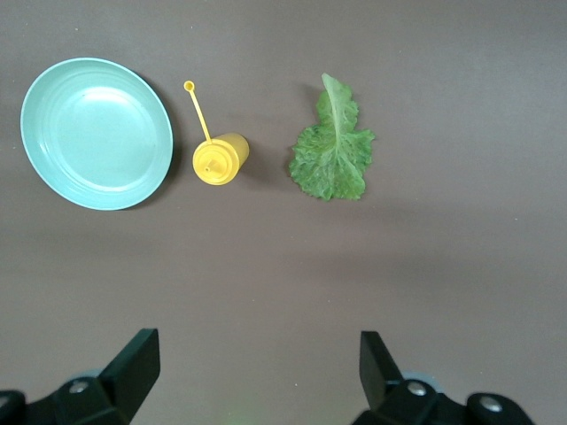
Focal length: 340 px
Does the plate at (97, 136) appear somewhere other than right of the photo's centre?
Yes.
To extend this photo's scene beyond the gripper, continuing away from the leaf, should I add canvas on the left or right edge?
Left.
